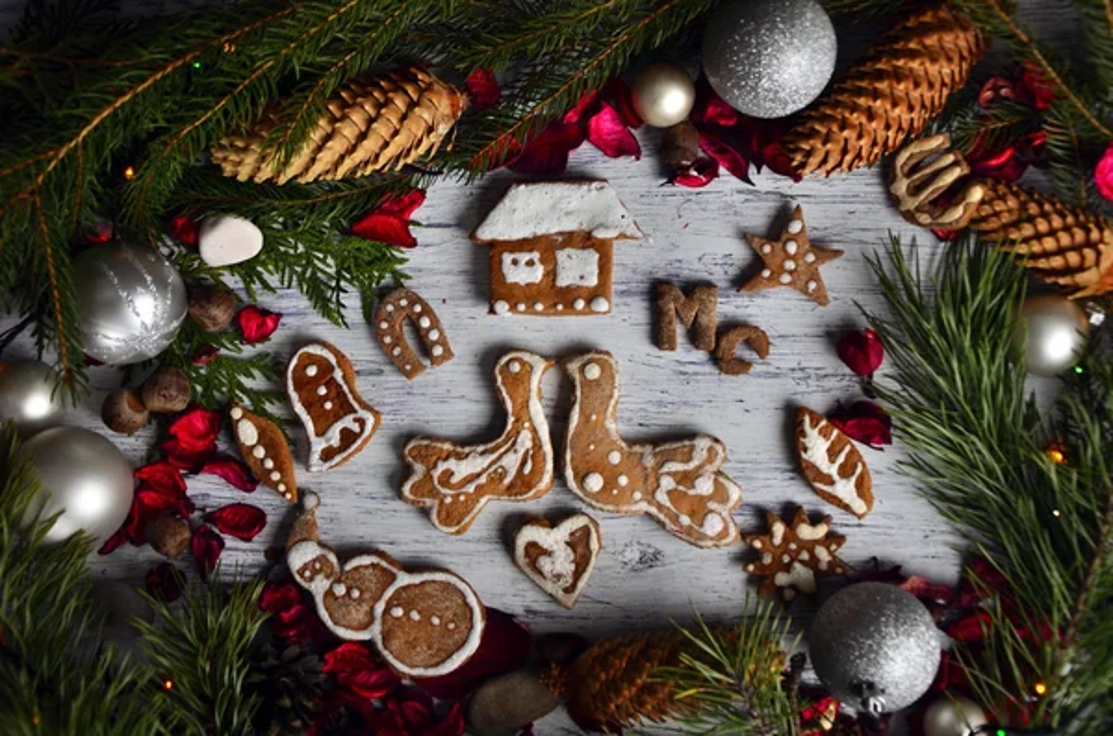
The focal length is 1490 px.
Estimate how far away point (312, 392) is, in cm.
75.9
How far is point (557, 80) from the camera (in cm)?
71.0
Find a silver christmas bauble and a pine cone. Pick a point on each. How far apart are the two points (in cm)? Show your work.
Silver christmas bauble: pixel (874, 647), depth ~ 68.8 cm
Pine cone: pixel (355, 132), depth ~ 67.9 cm
Gap across the image ~ 33.5 cm
Depth gap = 68.8 - 67.9 = 0.9 cm
Distance = sqrt(gap across the image**2 + depth gap**2) = sqrt(33.5**2 + 0.9**2) = 33.5 cm
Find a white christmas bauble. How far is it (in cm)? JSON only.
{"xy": [127, 303], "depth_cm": 68.9}
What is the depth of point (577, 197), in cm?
74.5
